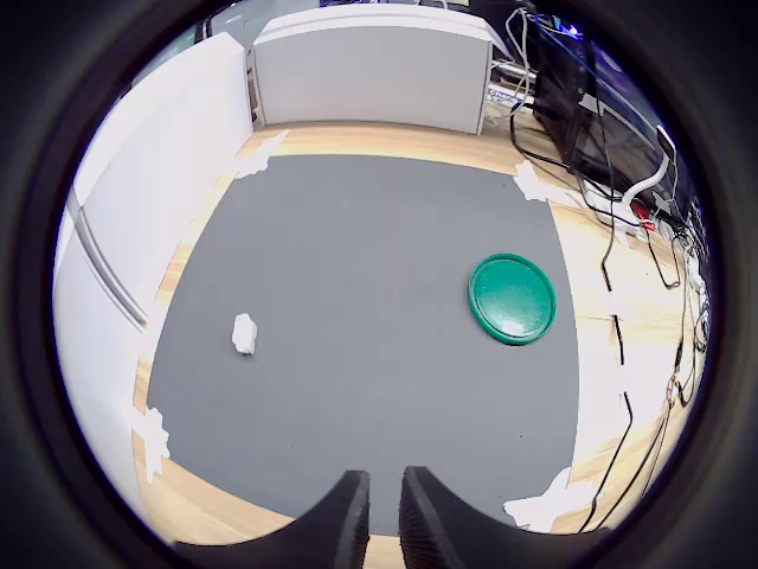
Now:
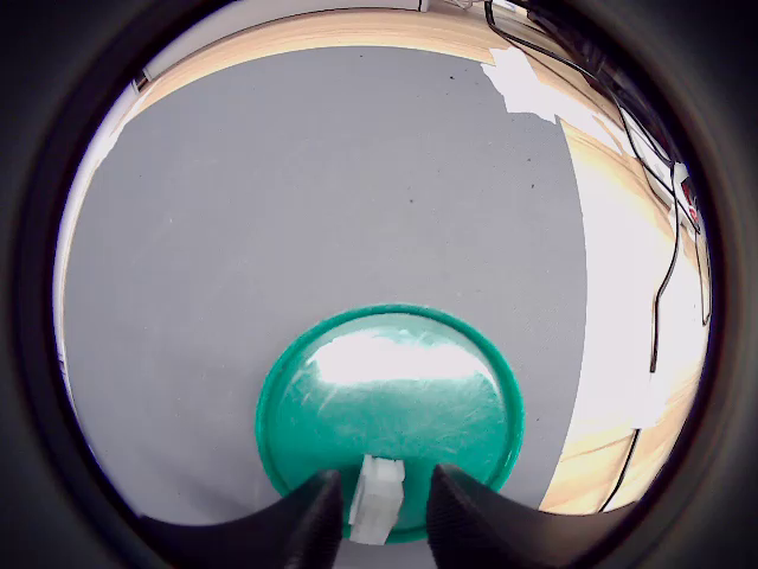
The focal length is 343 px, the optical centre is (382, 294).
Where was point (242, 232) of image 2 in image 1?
[447, 236]
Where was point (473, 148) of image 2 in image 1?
[517, 215]
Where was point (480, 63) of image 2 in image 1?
[511, 176]
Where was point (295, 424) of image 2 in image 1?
[482, 292]
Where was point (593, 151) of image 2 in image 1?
[563, 211]
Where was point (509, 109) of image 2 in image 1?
[527, 199]
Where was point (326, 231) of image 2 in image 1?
[478, 238]
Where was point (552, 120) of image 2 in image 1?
[545, 201]
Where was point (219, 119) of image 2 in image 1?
[409, 189]
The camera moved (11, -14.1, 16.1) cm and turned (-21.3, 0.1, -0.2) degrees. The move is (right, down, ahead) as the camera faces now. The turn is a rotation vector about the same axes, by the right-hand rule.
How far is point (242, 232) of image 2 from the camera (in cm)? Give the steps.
Match in image 1: (447, 236)
Lens distortion: too large to triangulate
Depth by eye ≈ 10.9 cm
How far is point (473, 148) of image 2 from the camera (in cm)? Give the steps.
Match in image 1: (517, 215)
Lens distortion: too large to triangulate
Depth by eye ≈ 11.4 cm
